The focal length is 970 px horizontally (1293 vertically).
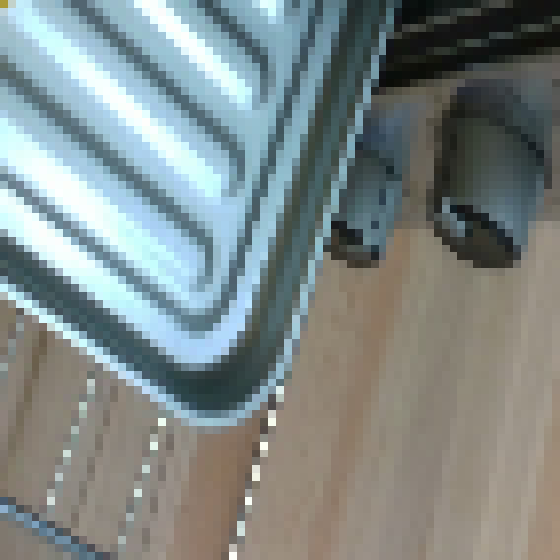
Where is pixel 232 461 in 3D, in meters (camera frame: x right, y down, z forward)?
(-0.019, 0.054, 0.392)

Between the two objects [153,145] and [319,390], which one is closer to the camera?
[153,145]

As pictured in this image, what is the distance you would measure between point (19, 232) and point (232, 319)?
0.211 feet

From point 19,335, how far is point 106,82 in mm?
111

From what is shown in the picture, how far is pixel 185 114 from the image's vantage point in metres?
0.267

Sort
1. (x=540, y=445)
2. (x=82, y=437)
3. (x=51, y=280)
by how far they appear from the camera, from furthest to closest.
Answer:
(x=540, y=445)
(x=82, y=437)
(x=51, y=280)

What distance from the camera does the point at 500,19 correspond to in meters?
0.273

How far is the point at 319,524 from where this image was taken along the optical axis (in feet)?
1.367

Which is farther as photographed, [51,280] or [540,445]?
[540,445]

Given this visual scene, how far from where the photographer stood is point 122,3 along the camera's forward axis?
10.04 inches

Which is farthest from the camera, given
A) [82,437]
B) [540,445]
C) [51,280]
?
[540,445]

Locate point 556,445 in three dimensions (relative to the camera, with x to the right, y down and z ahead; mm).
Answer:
(138, 62, 493)

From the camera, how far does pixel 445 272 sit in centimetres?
45.3

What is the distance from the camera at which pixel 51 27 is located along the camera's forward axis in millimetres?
244

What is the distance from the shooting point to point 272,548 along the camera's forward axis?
404mm

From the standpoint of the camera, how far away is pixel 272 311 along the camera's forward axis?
28.2cm

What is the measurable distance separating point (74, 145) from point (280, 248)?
0.067 meters

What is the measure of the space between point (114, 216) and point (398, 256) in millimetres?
207

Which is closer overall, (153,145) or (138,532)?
(153,145)

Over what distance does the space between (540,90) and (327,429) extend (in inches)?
6.95

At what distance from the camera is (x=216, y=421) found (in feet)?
0.862

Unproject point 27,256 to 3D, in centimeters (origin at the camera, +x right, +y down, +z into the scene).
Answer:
(-6.2, -0.4, 24.2)
